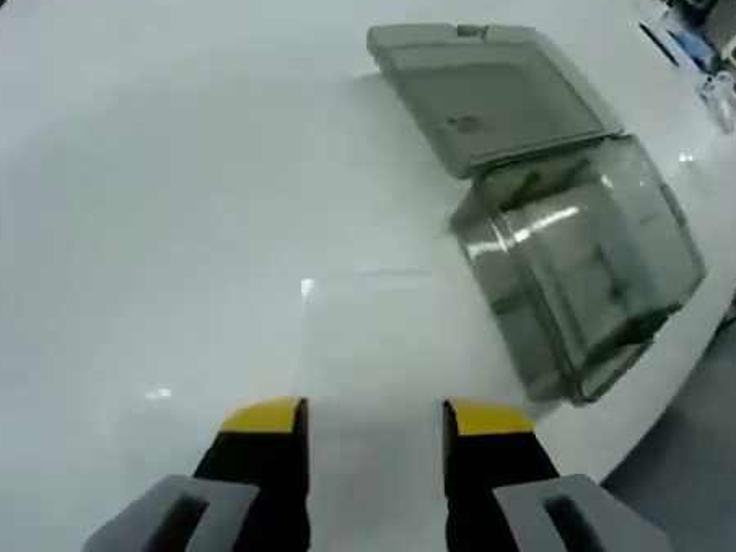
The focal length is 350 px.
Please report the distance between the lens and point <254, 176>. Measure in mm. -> About 179 millimeters from the camera.
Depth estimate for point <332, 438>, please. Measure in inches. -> I'd say 5.8 inches.
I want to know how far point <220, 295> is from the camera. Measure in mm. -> Depth: 159 millimeters.
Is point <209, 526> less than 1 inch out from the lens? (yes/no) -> no
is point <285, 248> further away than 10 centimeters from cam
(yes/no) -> yes
